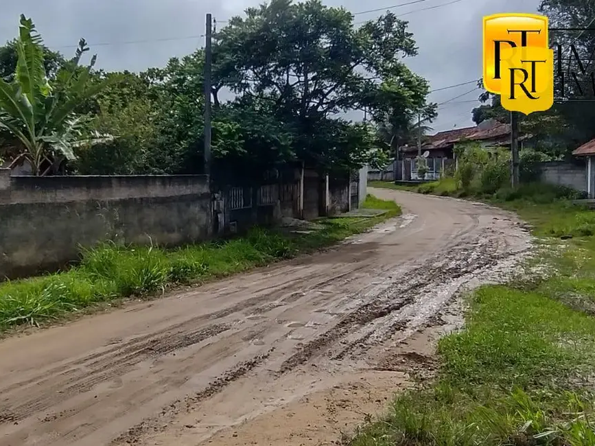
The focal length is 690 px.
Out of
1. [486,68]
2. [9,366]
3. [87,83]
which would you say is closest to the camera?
[9,366]

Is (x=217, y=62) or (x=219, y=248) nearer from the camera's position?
(x=219, y=248)

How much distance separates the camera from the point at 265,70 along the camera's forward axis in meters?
17.7

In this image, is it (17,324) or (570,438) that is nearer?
(570,438)

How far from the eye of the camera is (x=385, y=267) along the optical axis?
1311 centimetres

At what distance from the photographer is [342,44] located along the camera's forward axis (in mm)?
17362

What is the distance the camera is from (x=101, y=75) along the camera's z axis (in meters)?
15.6

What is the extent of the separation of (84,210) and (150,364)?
594cm

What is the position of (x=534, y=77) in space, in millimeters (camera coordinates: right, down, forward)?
(3682, -2270, 11225)

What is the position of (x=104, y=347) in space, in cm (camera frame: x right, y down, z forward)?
(-207, 134, 733)

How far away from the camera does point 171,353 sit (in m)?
7.12

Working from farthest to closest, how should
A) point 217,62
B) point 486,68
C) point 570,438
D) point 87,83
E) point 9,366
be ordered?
point 217,62
point 87,83
point 486,68
point 9,366
point 570,438

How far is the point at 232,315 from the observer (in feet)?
29.6

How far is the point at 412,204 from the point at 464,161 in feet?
22.7

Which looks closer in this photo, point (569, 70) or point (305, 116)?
point (569, 70)

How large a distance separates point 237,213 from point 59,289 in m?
8.29

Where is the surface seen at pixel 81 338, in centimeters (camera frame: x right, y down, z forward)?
(-246, 132, 772)

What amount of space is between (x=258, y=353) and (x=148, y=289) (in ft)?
12.6

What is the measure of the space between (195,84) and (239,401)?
12543 mm

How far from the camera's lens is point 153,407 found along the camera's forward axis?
550 centimetres

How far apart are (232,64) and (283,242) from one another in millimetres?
4876

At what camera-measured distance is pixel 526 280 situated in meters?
11.6

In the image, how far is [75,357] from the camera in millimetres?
6925
